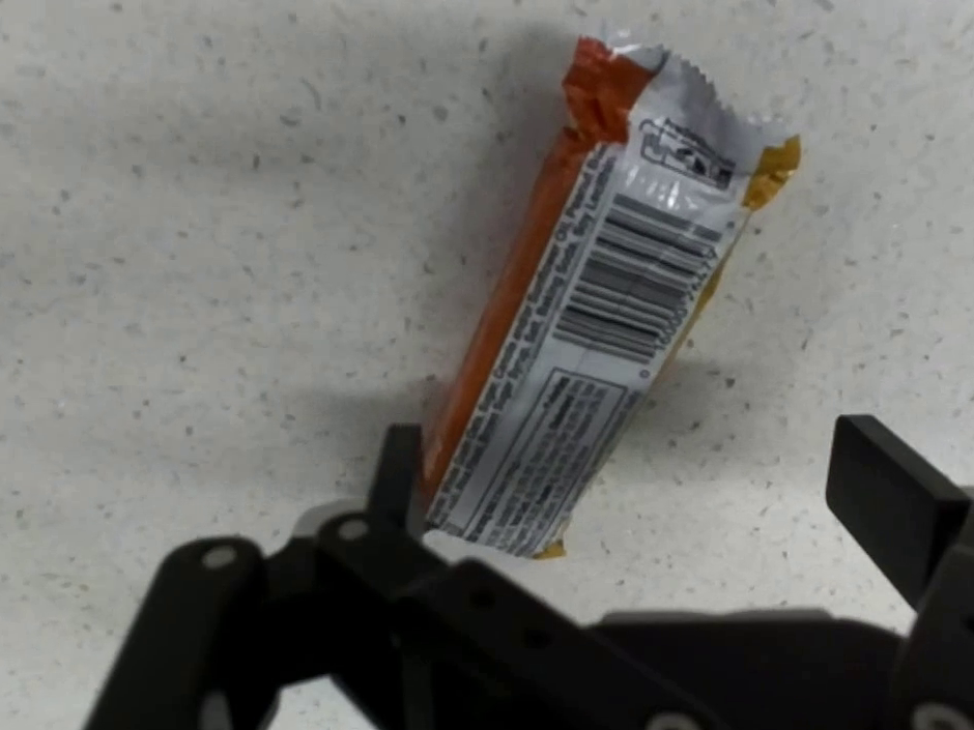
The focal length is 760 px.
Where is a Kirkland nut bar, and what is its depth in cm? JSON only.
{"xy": [665, 167], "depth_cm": 14.2}
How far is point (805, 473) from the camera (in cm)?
20.3
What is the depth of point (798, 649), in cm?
8.8
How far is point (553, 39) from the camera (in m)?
0.152
